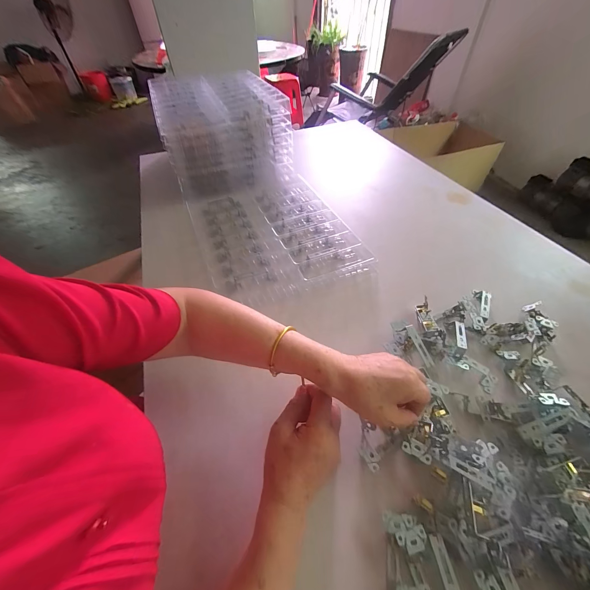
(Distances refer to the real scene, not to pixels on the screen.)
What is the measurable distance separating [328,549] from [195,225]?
26.78 inches

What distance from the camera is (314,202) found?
2.439 ft

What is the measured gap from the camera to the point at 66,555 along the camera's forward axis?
7.12 inches

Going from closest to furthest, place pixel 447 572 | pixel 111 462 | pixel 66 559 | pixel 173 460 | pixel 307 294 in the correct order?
pixel 66 559 → pixel 111 462 → pixel 447 572 → pixel 173 460 → pixel 307 294

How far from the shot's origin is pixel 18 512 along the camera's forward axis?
0.166 meters

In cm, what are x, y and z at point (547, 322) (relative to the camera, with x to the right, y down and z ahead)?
(43.1, 4.8, 46.7)

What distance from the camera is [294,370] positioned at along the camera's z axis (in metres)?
0.336

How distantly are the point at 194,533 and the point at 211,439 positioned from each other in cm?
9.7

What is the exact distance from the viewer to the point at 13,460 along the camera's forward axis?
177 mm

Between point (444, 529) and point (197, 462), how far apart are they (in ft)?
0.969

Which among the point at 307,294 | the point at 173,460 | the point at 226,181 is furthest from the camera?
the point at 226,181

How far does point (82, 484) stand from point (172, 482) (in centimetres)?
17.2

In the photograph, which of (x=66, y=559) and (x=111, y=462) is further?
(x=111, y=462)

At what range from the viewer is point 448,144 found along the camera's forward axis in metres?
2.228

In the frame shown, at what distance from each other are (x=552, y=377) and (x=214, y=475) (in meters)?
0.491

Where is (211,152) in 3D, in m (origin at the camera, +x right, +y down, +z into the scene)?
(-0.223, -0.378, 0.726)

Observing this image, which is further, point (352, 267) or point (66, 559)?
point (352, 267)

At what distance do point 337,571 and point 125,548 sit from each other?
219 mm

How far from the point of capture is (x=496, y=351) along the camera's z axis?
0.445 meters

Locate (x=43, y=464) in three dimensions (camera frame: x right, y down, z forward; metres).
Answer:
(-0.173, 0.116, 0.188)

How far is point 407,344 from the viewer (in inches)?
18.16

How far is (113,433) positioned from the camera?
0.235 metres

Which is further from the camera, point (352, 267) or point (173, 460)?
point (352, 267)
